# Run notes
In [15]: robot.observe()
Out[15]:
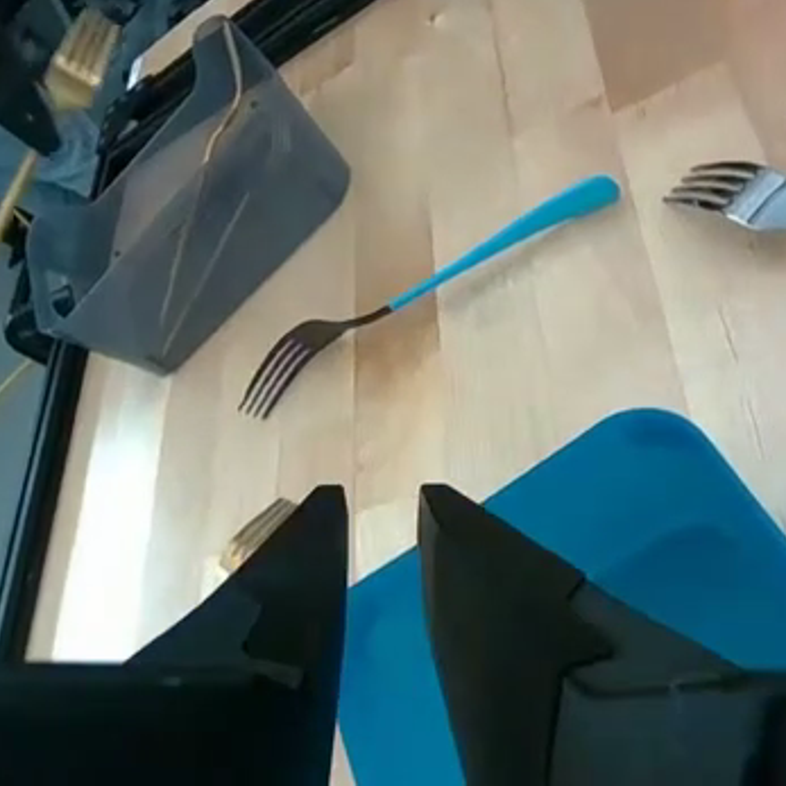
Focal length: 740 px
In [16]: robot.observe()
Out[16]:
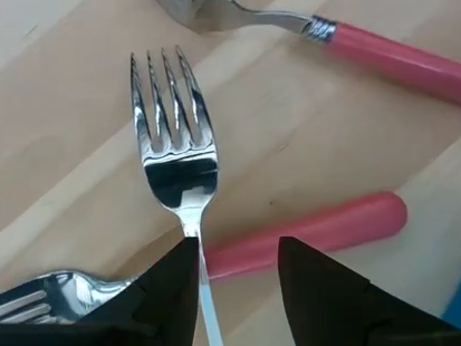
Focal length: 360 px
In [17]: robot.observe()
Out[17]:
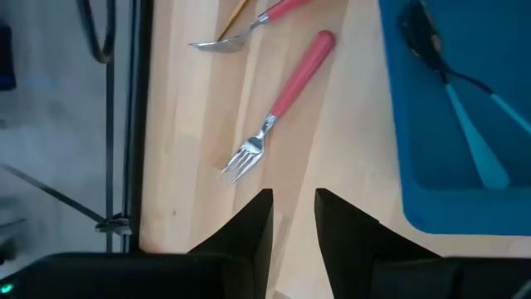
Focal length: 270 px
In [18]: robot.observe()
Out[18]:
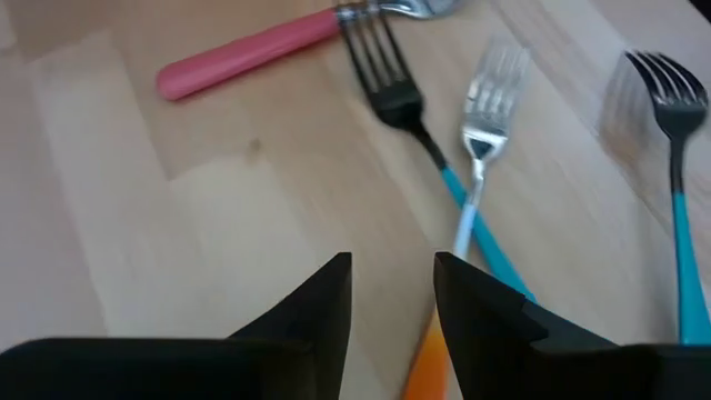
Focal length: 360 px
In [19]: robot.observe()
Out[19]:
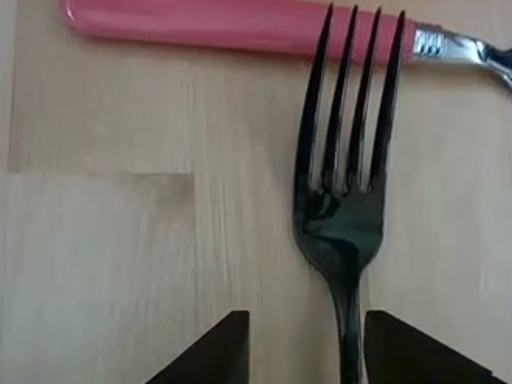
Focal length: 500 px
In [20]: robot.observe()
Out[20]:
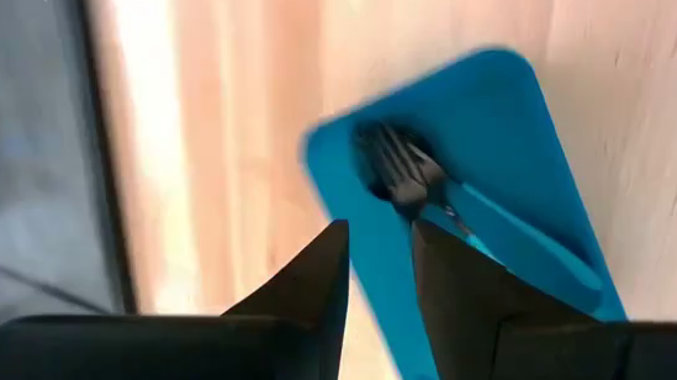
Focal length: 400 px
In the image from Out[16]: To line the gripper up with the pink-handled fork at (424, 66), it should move 0.075 m right and 0.052 m up.
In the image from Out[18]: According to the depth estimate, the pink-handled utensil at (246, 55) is 0.179 m from the camera.
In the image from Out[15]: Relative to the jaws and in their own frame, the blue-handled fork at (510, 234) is 0.076 m right, 0.009 m up and 0.224 m forward.
